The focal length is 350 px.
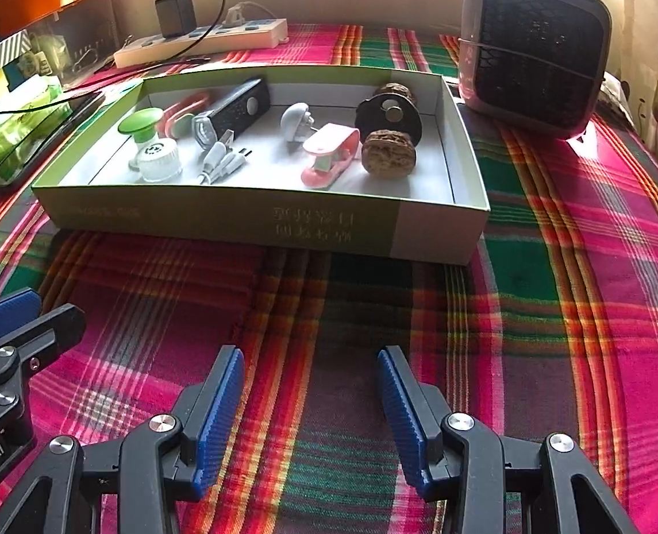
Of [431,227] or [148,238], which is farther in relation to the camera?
[148,238]

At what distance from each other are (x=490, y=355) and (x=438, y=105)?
186mm

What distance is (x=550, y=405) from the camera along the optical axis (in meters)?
0.11

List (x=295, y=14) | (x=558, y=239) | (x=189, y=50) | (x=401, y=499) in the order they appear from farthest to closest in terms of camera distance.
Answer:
(x=295, y=14) → (x=189, y=50) → (x=558, y=239) → (x=401, y=499)

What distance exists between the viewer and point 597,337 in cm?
13.1

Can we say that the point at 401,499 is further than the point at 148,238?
No

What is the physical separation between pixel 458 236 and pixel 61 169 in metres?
0.23

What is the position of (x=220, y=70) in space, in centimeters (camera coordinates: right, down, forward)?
(-8.1, -15.1, 23.3)

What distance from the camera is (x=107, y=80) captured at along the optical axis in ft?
1.23

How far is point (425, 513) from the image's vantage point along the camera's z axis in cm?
9.4

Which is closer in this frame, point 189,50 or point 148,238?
point 148,238

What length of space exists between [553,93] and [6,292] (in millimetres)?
397

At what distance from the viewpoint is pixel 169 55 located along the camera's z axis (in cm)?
38.4

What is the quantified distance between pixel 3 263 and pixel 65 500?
212 mm

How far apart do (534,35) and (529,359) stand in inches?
8.49

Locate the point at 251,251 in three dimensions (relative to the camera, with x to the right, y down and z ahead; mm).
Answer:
(-36, -7, 164)

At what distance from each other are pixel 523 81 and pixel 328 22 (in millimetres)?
403

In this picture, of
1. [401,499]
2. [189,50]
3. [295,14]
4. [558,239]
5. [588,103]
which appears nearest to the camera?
[401,499]

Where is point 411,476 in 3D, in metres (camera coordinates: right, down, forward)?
(0.021, 0.051, 0.074)

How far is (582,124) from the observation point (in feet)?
0.69

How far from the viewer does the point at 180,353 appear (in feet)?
0.43

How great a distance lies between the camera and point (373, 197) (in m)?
0.13

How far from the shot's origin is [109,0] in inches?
16.27
